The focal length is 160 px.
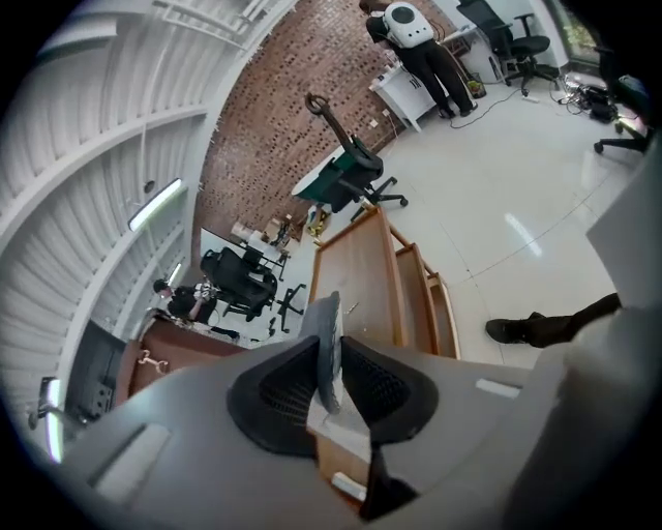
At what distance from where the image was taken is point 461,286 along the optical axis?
0.717 m

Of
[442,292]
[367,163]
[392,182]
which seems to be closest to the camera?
[442,292]

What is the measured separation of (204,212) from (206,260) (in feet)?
9.347

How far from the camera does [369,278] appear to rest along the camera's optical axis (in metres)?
0.352

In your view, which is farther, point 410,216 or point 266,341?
point 266,341

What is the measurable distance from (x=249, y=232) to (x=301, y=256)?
1568mm

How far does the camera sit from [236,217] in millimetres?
3205

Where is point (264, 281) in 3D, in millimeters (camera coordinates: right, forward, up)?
(-770, 1671, -205)

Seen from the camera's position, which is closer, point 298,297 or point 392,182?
point 392,182

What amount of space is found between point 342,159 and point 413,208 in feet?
2.879

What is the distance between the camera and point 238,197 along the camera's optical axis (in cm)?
283.6

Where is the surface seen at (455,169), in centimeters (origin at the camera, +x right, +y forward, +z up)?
(105.7, 101.4, 80.6)

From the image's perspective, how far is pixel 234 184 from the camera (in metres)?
2.637

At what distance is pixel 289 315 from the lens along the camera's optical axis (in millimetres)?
2078

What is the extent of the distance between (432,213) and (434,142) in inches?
42.89

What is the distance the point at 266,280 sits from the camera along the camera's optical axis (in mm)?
1701

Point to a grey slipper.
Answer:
(328,319)

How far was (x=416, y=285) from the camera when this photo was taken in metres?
0.478
